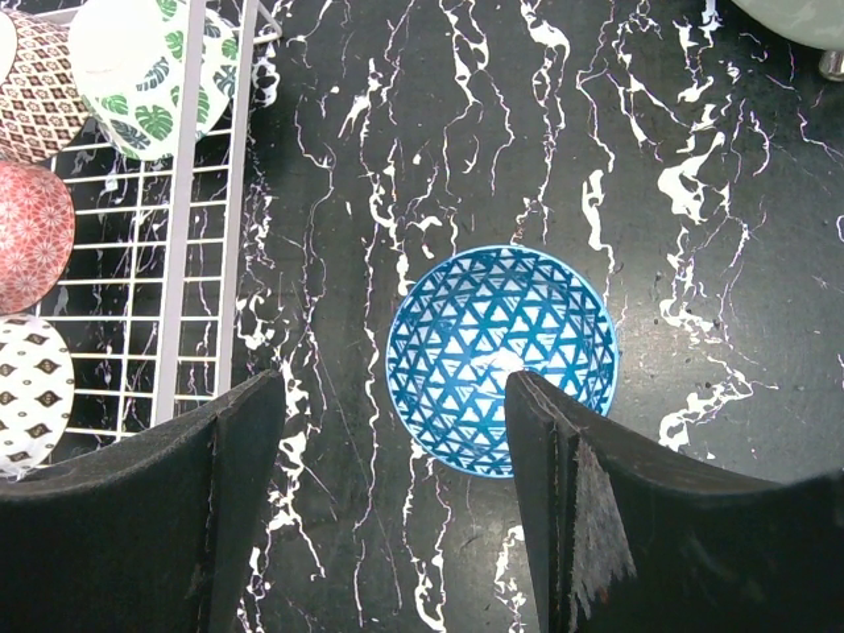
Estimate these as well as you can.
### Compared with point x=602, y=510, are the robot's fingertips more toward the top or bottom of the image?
The robot's fingertips are closer to the top edge than point x=602, y=510.

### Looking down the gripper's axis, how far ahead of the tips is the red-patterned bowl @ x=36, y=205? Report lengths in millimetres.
213 mm along the approach axis.

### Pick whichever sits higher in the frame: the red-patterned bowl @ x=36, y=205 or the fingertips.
The red-patterned bowl @ x=36, y=205 is higher in the frame.

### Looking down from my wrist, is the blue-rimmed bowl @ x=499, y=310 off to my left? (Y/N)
N

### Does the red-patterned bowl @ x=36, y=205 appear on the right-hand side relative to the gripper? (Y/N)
N

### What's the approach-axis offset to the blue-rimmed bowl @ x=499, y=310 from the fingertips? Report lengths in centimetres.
11.5 cm along the approach axis.

